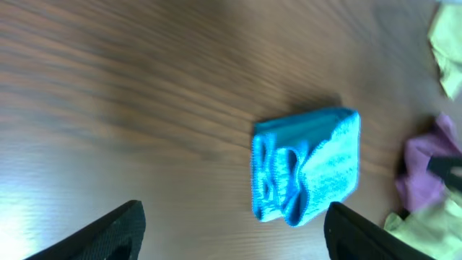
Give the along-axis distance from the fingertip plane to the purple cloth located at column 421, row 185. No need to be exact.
I'd say 24 cm.
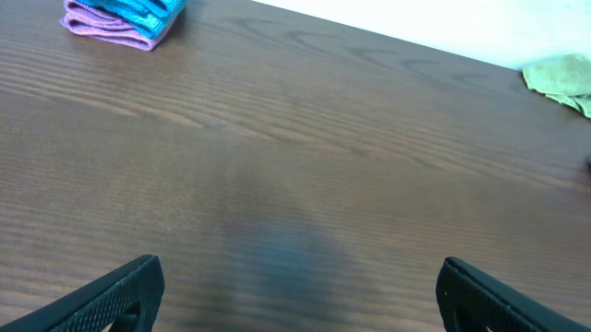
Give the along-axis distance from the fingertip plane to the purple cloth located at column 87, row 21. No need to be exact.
I'd say 31 cm.
